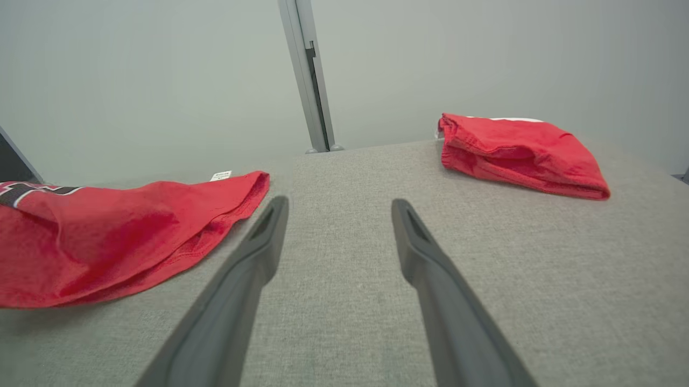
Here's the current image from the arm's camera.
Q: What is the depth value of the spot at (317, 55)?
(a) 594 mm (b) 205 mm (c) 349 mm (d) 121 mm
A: a
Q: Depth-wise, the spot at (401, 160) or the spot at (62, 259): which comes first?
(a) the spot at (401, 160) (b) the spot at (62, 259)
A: b
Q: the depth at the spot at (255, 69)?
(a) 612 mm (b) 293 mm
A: a
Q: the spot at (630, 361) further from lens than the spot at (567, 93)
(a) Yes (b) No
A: b
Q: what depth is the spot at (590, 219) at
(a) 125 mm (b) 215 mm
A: b
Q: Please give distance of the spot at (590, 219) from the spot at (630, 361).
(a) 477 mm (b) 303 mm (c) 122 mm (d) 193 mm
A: c
